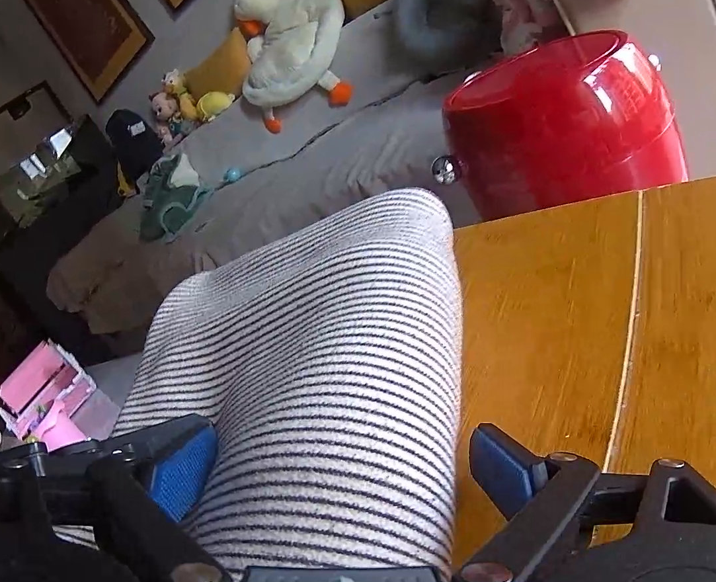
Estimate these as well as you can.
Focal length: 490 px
Q: Quick one: depth of the plush duck near x=289, y=45? Report lengths in m. Format: JSON
A: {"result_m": 1.50}
Q: how about the red round container near x=567, y=125, is it farther than 0.8m from the camera
Format: JSON
A: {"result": false}
Q: Check the photo: how much farther is the spot at pixel x=40, y=163 than the spot at pixel x=392, y=366? Report lengths in m. Format: JSON
A: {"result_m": 2.40}
Q: Does the spot at pixel x=164, y=183 fall at a range of less than 3m from the camera? Format: JSON
A: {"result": true}
Q: how much further is the spot at pixel x=68, y=57 than the spot at pixel x=313, y=256 from the cam
Report lengths in m. Format: JSON
A: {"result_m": 2.07}
Q: Distance from the spot at pixel x=282, y=289 to the red round container near x=567, y=125? Report lengths in m. Format: JSON
A: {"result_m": 0.35}
